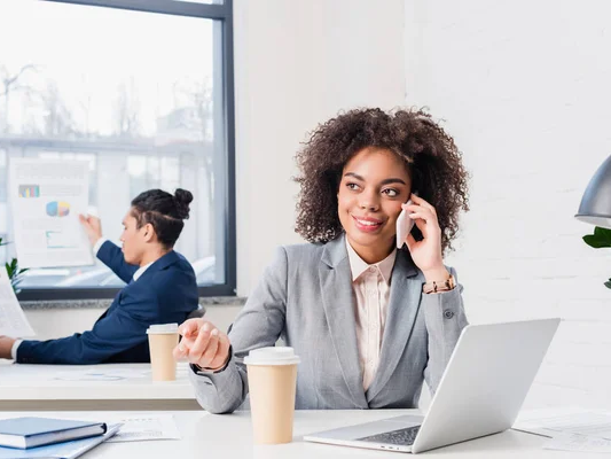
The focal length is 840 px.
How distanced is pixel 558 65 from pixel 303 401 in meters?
1.77

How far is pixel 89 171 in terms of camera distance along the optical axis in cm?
393

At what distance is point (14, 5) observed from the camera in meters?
3.87

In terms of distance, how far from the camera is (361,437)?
49.0 inches

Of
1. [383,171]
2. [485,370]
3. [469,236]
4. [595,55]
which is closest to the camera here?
[485,370]

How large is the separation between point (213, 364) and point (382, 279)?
0.51 metres

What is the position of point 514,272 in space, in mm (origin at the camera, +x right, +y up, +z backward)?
(797, -164, -3229)

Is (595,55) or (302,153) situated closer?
(302,153)

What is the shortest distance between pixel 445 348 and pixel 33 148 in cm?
274

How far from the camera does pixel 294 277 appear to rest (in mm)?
1861

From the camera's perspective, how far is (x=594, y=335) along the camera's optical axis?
2.77 m

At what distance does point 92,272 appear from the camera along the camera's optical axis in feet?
12.8

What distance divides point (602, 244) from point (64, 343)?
1815mm

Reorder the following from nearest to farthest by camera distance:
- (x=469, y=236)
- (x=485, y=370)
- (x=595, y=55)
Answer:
(x=485, y=370)
(x=595, y=55)
(x=469, y=236)

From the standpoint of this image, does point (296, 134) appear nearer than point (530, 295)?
No

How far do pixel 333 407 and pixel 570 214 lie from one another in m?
1.49

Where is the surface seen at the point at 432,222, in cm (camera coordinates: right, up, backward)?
(27, 2, -179)

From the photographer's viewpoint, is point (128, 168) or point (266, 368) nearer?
point (266, 368)

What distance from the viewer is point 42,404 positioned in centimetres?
230

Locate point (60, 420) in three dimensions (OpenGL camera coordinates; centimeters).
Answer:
(-37, -29, -128)

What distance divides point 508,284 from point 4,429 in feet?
7.91

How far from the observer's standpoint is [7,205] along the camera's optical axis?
149 inches

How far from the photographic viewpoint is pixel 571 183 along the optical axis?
2909 mm
